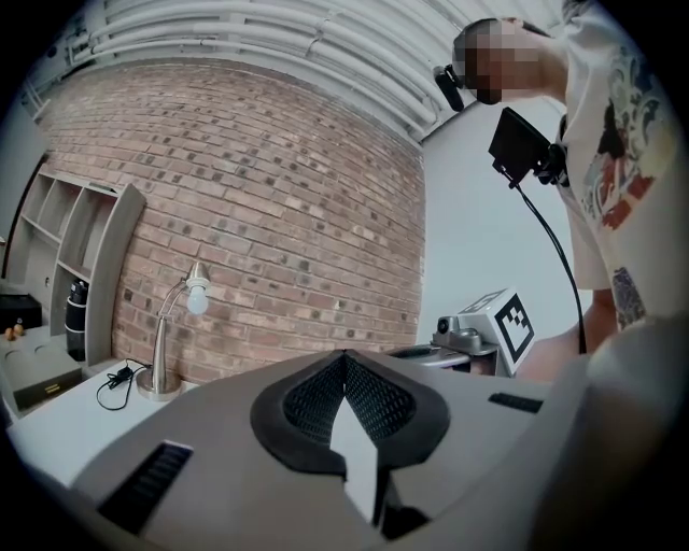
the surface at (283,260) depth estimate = 58.0 centimetres
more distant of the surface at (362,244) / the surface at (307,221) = the surface at (362,244)
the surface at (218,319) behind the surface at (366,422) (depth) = 38.1 centimetres
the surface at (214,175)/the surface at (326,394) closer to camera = the surface at (326,394)
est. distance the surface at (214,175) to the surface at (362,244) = 69.4 centimetres
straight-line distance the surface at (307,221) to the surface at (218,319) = 49.3 centimetres
